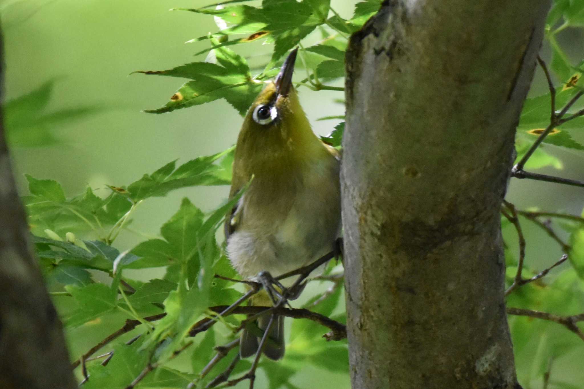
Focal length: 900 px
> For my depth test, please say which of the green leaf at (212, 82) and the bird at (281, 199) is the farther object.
The bird
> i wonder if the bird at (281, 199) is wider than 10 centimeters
No
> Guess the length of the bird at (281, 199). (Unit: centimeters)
11 centimeters
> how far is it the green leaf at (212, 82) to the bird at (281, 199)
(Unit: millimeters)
68 millimeters
